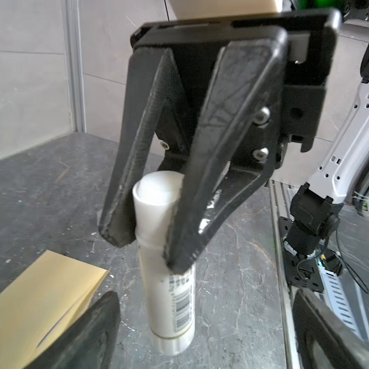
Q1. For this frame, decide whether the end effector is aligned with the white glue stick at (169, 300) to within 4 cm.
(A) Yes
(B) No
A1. (A) Yes

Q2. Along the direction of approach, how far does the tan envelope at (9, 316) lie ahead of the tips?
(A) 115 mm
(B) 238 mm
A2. (A) 115 mm

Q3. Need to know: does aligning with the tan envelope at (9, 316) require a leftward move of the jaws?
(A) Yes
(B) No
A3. (A) Yes

